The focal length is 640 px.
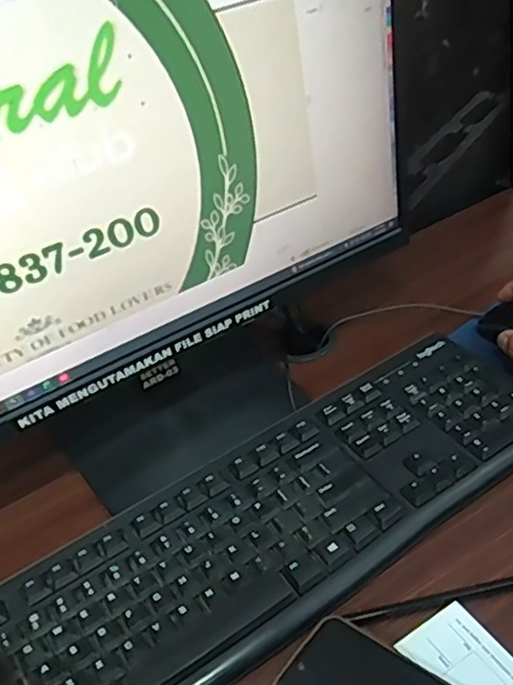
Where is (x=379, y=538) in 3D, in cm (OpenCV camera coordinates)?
(8.2, 13.2, 40.7)

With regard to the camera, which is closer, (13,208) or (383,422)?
(13,208)

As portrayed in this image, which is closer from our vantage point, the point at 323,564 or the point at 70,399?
the point at 323,564

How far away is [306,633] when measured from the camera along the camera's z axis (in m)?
0.368

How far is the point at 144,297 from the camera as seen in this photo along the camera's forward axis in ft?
1.579

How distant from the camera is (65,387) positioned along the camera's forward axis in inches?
18.70

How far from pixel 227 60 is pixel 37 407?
0.267m

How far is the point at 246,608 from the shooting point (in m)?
0.383

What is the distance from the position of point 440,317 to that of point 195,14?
0.326 m

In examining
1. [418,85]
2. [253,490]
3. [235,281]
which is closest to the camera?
[253,490]

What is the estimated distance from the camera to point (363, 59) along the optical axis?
0.491 metres

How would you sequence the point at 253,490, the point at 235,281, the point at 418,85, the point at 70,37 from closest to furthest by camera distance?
1. the point at 70,37
2. the point at 253,490
3. the point at 235,281
4. the point at 418,85

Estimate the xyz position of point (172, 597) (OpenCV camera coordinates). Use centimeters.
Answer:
(-5.4, 16.5, 39.6)

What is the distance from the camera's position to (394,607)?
378 millimetres

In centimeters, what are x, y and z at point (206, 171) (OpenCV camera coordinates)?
(-3.2, -11.4, 46.7)

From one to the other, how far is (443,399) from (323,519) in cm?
14.5

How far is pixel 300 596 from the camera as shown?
0.385 m

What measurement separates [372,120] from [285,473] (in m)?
0.283

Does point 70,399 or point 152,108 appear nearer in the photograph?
point 152,108

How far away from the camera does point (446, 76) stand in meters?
0.709

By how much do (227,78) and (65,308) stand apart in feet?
0.606

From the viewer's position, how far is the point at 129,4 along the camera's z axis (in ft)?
1.314

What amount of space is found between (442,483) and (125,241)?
0.901ft
